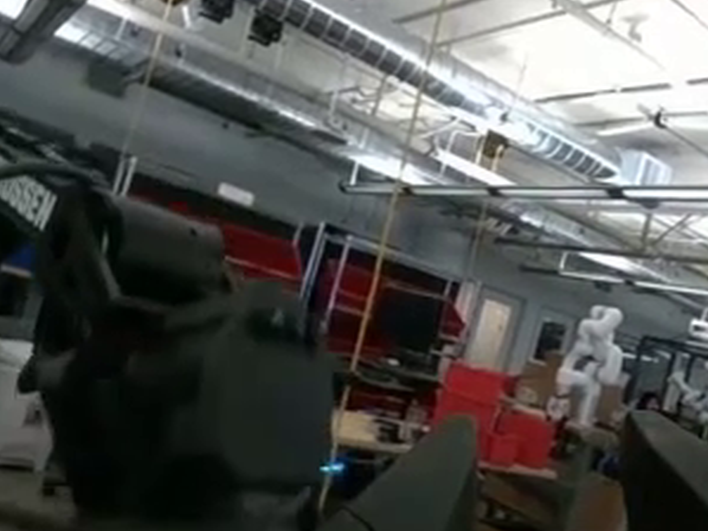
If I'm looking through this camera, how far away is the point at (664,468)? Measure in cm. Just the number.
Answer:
8
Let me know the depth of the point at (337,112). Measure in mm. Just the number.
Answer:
5085
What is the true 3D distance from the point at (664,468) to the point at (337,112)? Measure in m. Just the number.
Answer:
5.10
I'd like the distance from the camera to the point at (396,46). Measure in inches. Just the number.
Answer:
162
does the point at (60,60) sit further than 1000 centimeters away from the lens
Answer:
No
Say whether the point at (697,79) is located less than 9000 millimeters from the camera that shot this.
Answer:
Yes
